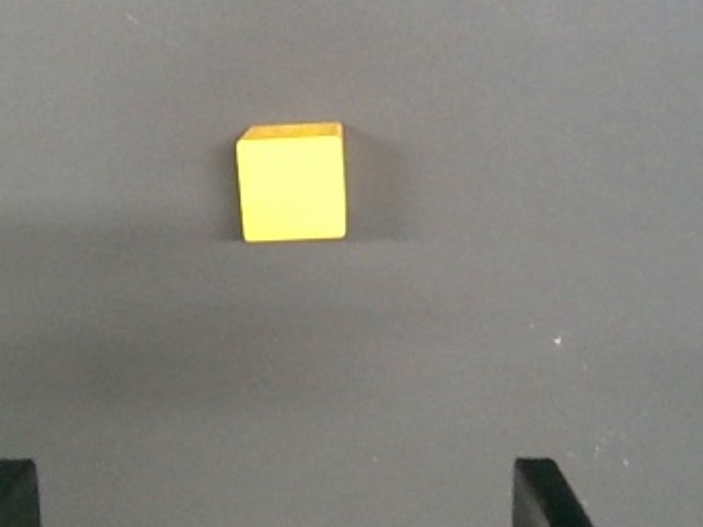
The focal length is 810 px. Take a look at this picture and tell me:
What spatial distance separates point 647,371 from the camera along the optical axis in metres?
0.460

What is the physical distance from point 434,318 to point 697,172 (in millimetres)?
159

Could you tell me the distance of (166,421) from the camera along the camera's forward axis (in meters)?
0.463

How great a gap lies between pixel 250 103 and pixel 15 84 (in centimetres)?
12.4

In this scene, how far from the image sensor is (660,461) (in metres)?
0.475

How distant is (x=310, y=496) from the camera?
0.477 m

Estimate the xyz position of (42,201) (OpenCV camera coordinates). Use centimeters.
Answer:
(-16.6, -3.3, 42.7)

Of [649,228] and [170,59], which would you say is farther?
[649,228]

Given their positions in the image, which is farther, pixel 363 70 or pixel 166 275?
pixel 166 275

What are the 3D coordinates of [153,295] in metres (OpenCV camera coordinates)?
(-0.109, 0.017, 0.443)

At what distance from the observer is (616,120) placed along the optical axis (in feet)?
1.384

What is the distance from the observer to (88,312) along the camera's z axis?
1.459 feet

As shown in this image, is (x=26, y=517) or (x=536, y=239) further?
(x=536, y=239)

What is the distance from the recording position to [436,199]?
43.2cm

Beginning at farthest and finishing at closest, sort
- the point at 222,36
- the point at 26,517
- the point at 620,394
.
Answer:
the point at 620,394
the point at 222,36
the point at 26,517

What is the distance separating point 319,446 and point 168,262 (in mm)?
135

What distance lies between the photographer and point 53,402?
1.505ft

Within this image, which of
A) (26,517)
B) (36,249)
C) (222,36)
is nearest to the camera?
(26,517)

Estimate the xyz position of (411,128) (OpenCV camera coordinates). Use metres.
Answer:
(0.031, -0.071, 0.421)

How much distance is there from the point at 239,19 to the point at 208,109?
0.161ft

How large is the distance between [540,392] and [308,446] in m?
0.134

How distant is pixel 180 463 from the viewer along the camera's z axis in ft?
1.542

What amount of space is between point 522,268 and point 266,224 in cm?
14.7
